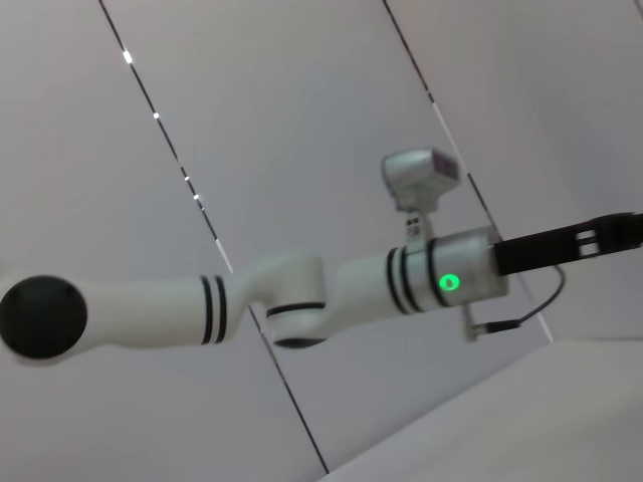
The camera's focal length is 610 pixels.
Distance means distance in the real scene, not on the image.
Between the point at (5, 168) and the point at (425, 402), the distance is 25.8 inches.
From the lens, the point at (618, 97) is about 25.3 inches away.
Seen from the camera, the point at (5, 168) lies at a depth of 31.6 inches.
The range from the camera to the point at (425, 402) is 34.9 inches.
